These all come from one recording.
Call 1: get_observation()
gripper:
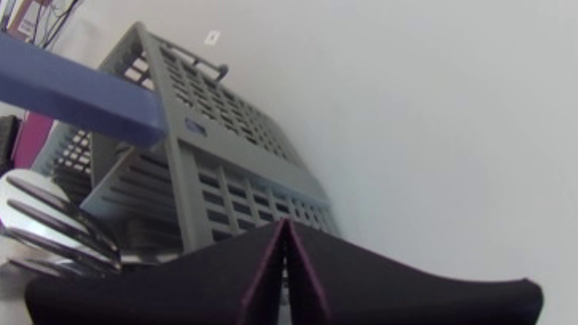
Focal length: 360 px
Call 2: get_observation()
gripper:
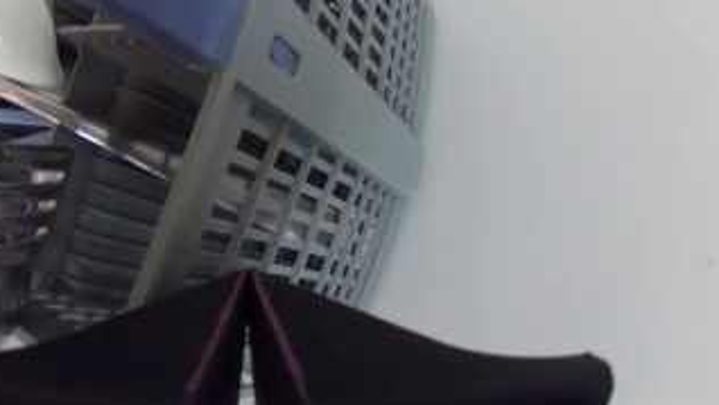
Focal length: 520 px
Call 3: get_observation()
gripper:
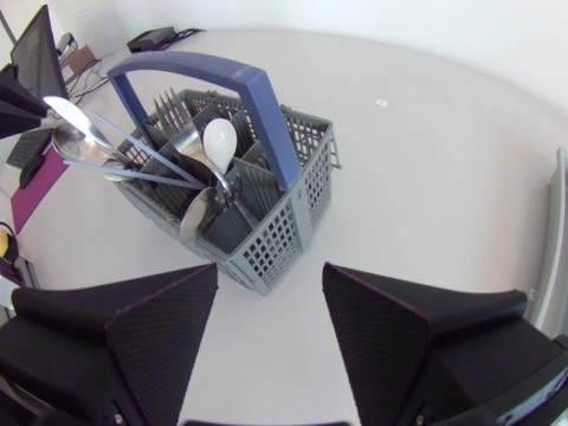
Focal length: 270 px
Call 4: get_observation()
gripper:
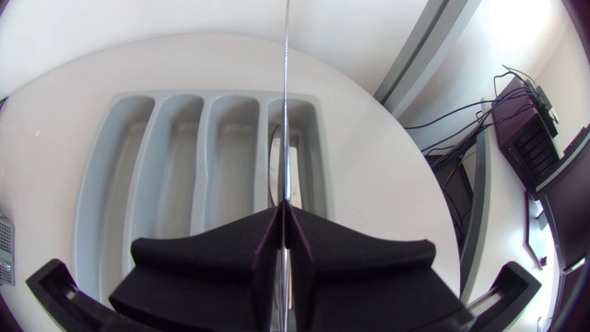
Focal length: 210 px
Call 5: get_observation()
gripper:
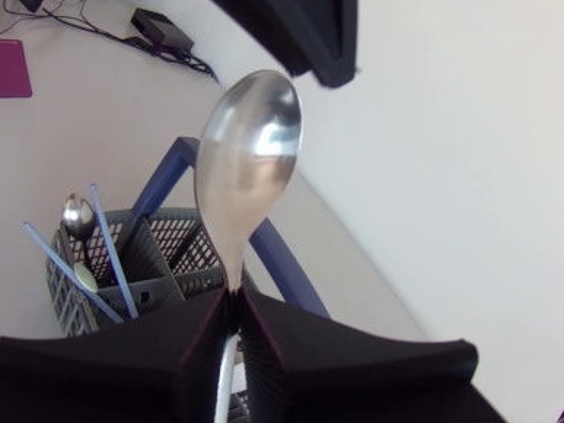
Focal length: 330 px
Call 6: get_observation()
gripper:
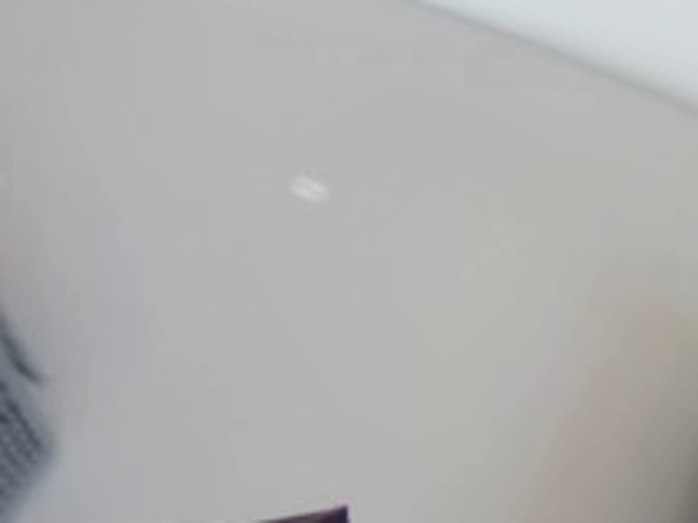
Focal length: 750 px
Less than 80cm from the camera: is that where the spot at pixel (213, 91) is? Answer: yes
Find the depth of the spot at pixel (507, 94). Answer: Somewhere near 56.8cm.
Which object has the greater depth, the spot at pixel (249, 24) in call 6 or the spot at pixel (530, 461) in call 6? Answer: The spot at pixel (249, 24) in call 6 is farther.
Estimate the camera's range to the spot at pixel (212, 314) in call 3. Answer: Estimated at 27.2cm.
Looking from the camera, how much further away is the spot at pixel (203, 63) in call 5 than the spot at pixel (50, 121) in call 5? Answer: Just about 49.4cm.
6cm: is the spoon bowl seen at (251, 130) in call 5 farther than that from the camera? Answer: yes
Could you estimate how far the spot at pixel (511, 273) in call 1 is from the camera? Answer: Somewhere near 14.0cm.
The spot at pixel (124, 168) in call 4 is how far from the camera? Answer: Depth: 22.1cm.
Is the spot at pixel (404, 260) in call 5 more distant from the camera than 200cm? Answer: no
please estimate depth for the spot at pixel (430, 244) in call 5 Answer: Estimated at 65.8cm.
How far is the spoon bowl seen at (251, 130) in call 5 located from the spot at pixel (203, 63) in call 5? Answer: That's roughly 93.8cm.
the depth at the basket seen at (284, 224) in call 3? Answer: 21.6cm.
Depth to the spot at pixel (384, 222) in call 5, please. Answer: Around 71.3cm.
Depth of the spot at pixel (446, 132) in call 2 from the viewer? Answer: The camera is 19.5cm from the spot at pixel (446, 132) in call 2.
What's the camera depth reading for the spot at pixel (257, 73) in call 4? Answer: 34.3cm.
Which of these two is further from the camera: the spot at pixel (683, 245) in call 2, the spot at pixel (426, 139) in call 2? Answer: The spot at pixel (426, 139) in call 2 is further.
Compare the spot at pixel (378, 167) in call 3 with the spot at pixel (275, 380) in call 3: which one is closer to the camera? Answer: The spot at pixel (275, 380) in call 3 is nearer.
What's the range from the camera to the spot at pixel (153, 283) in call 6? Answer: Estimated at 42.5cm.
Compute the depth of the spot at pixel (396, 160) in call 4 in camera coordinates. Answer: 29.6cm, roughly.
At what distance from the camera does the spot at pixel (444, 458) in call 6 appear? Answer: It's 34.9cm away.
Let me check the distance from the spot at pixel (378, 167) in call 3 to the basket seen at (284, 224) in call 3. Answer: The distance is about 19.0cm.
